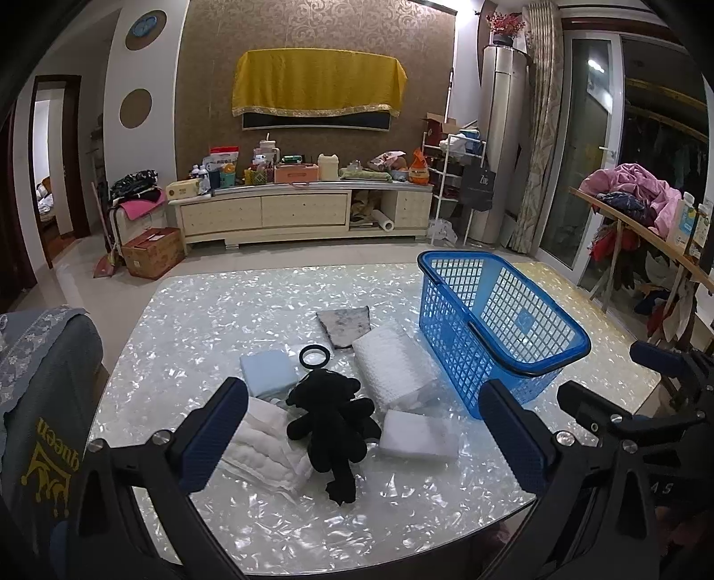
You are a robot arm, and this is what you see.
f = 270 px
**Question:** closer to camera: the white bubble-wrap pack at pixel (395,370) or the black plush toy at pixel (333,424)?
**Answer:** The black plush toy, it seems.

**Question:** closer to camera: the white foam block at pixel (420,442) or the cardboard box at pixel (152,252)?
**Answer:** The white foam block, it seems.

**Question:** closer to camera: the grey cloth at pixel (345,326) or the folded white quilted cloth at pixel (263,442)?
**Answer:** The folded white quilted cloth, it seems.

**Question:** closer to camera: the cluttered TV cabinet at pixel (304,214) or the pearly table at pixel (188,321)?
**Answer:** The pearly table, it seems.

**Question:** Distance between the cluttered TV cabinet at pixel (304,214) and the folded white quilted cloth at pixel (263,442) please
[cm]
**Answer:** They're about 158.5 cm apart.

